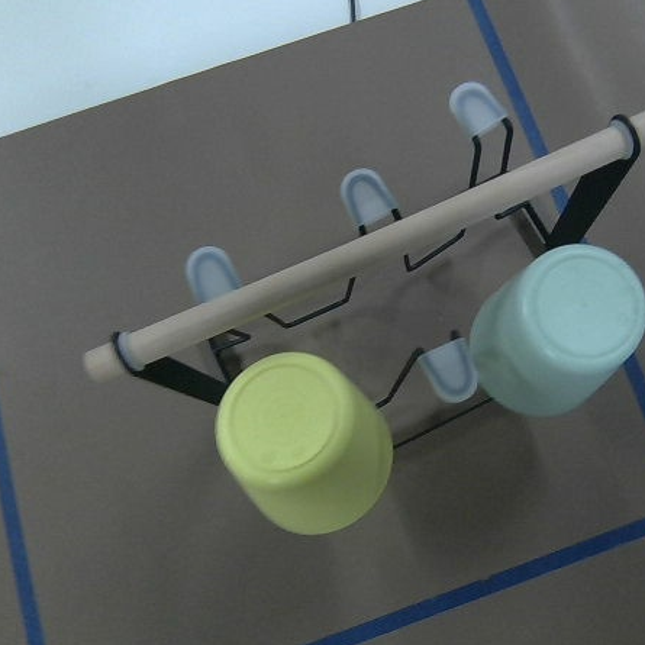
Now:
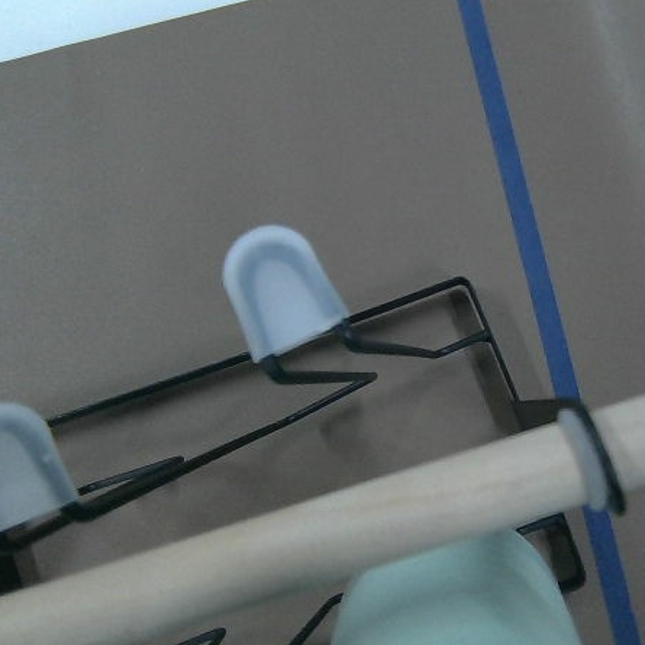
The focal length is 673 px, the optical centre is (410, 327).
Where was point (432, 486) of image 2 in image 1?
[568, 151]
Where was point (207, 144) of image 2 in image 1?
[326, 113]
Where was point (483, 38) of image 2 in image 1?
[492, 34]
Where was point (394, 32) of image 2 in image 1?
[436, 35]
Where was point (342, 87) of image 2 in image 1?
[408, 71]
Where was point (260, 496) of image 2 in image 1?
[395, 322]
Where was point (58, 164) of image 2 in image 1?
[226, 135]
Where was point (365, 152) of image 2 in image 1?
[429, 109]
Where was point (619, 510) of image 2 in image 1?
[639, 151]
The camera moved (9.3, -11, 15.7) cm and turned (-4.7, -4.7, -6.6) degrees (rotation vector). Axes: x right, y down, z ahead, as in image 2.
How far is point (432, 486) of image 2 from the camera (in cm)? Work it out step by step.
Same point in image 1: (568, 151)
Lens distortion: small
Without the rotation = (568, 151) rotated by (4.7, 4.7, 6.6) degrees = (656, 109)
Disparity in y = 109 - 486 = -377 px
Pixels from centre = 109 - 327 = -218 px
Depth = (focal length × move down - pixels from centre × move ahead) / disparity = (673 × (-11) - (-218) × 15.7) / (-377) = (-7403 - (-3422.6)) / (-377) = -3980.4 / (-377) = 10.6 cm
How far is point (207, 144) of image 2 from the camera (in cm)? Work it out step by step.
Same point in image 1: (326, 113)
Lens distortion: small
Without the rotation = (326, 113) rotated by (4.7, 4.7, 6.6) degrees = (409, 47)
Disparity in x = 409 - 207 = 202 px
Pixels from centre = 409 - 410 = -1 px
Depth = (focal length × move right - pixels from centre × move ahead) / disparity = (673 × 9.3 - (-1) × 15.7) / 202 = (6258.9 - (-15.7)) / 202 = 6274.6 / 202 = 31.1 cm
